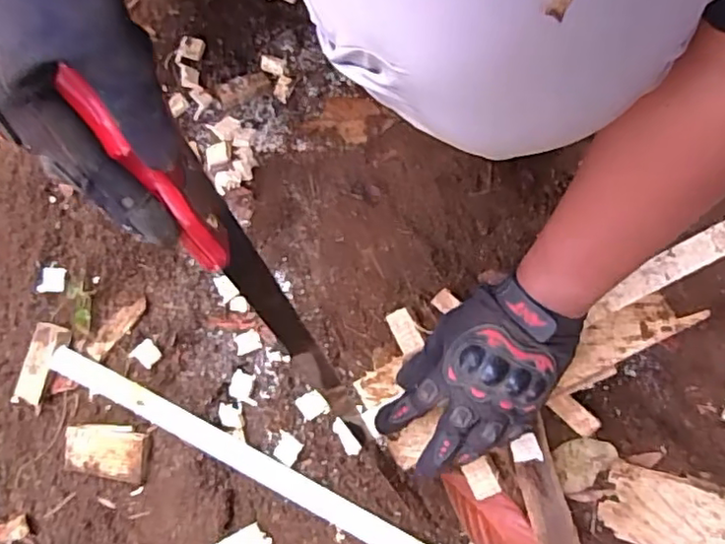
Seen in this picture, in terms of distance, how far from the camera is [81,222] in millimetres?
702

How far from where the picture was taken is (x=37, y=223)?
725mm

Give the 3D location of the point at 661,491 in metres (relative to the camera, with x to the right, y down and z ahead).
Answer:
(0.278, 0.204, 0.583)

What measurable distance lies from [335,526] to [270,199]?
34.0 cm

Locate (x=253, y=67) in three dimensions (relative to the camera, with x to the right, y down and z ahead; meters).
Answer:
(-0.120, -0.224, 0.690)

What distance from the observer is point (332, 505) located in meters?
0.624

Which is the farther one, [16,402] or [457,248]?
[16,402]

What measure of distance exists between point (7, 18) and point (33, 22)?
12mm

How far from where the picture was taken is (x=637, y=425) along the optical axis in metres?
0.597

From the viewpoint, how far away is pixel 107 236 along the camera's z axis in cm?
68.2

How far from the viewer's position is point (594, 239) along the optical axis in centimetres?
41.1

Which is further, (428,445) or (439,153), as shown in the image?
(439,153)

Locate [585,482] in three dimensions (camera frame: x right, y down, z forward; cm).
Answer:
(21.4, 20.2, 60.2)

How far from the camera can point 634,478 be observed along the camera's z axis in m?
0.587

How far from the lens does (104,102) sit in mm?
297

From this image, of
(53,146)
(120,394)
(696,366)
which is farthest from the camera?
(120,394)

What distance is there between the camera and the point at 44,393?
27.51 inches

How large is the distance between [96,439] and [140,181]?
1.408 ft

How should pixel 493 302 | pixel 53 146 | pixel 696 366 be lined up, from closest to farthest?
pixel 53 146 → pixel 493 302 → pixel 696 366

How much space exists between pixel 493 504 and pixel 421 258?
0.249m

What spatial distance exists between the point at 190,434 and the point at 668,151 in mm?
519

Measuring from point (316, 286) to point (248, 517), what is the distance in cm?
24.7

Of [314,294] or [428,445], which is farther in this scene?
[314,294]
